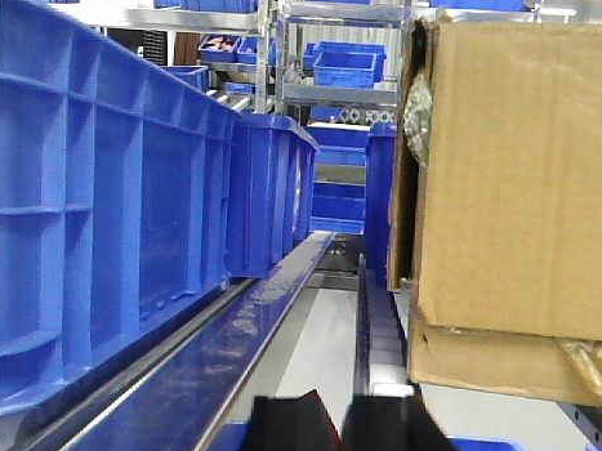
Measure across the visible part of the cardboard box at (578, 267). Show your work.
Physical size ≈ 19.0 cm
Opposite edges: (577, 402), (580, 24)
Size in pixels = sqrt((580 - 577)^2 + (402 - 24)^2) = 378 px
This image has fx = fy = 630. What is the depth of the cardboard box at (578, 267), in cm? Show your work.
Distance from the camera = focal length * physical size / size in pixels = 630 * 19.0 / 378 = 31.7 cm
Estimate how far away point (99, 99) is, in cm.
30.1
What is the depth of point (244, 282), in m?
0.630
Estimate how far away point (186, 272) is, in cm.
49.0
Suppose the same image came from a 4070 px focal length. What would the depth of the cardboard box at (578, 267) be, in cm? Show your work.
Distance from the camera = focal length * physical size / size in pixels = 4070 * 19.0 / 378 = 204.6 cm
